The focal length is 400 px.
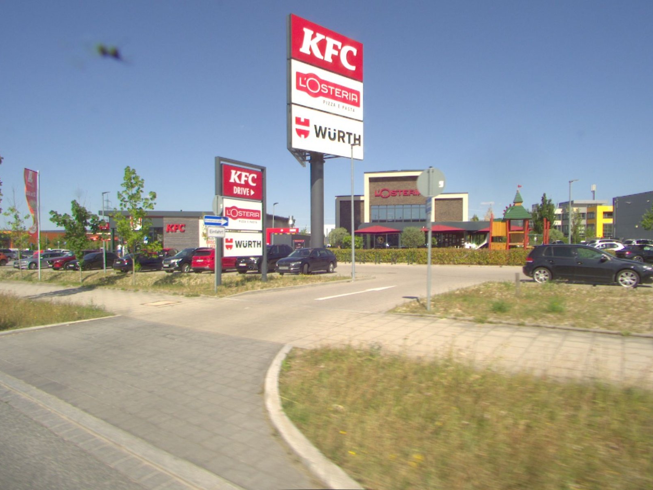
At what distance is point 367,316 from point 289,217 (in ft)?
181

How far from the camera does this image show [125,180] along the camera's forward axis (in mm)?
20503

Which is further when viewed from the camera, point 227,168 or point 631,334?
point 227,168

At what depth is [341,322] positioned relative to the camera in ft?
24.8

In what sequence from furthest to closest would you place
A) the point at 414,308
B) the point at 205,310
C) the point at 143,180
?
the point at 143,180
the point at 205,310
the point at 414,308

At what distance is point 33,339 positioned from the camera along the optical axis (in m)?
6.92

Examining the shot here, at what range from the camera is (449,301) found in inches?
379

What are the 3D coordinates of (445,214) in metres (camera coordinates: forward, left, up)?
(45.31, -13.39, 3.30)

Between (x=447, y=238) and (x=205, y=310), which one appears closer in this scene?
(x=205, y=310)

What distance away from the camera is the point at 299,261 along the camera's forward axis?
70.0ft

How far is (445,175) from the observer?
27.6ft

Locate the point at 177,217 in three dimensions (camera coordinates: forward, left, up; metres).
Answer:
(55.68, 20.64, 3.75)

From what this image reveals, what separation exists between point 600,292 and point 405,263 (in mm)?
19626

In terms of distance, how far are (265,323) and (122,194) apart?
654 inches

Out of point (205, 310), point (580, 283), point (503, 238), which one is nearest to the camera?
point (205, 310)

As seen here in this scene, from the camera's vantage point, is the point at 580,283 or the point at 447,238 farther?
the point at 447,238

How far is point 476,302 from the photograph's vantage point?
9497 mm

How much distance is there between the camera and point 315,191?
36.2 metres

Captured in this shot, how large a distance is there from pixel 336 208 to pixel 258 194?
32.4m

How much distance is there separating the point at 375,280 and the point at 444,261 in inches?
495

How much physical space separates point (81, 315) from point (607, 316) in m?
10.6

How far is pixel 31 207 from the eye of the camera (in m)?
24.0

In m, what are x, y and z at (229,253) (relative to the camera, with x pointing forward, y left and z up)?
(14.45, 3.50, -0.29)
